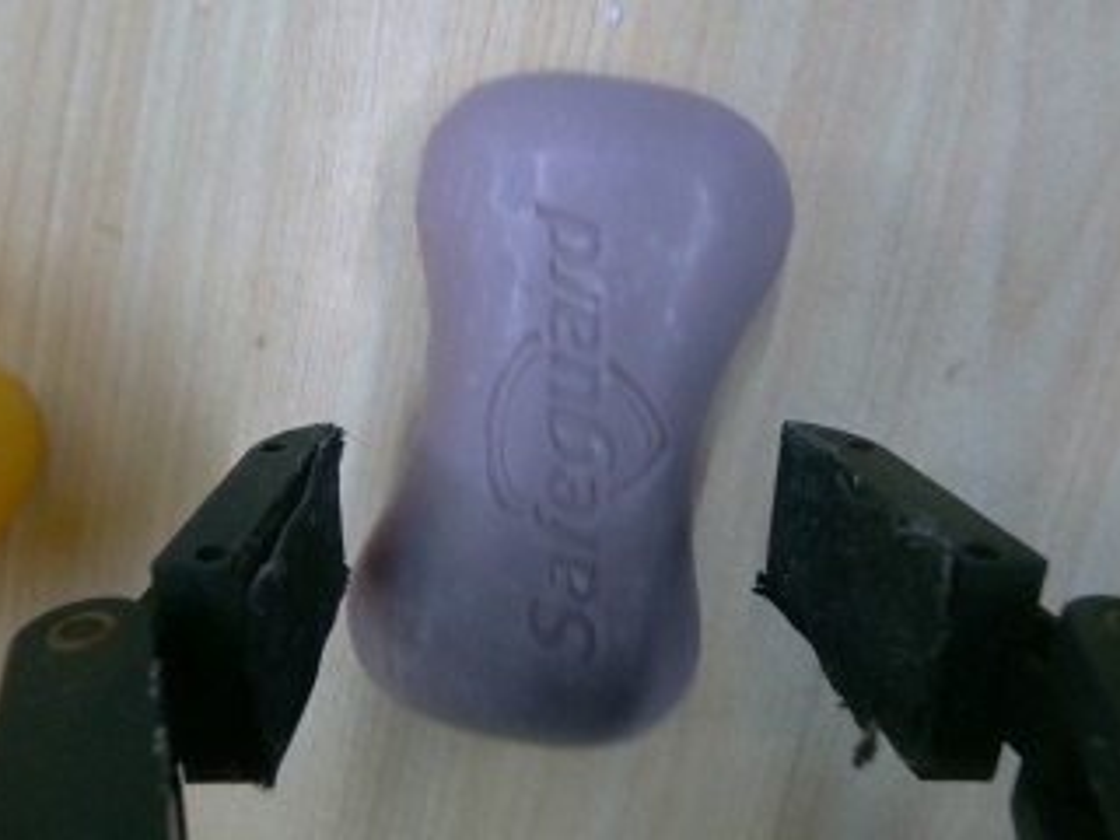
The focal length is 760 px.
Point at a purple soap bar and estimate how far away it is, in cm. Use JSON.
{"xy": [607, 190], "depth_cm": 9.6}
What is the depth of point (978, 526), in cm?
7.1
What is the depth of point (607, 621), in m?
0.099
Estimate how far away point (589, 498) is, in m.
0.099
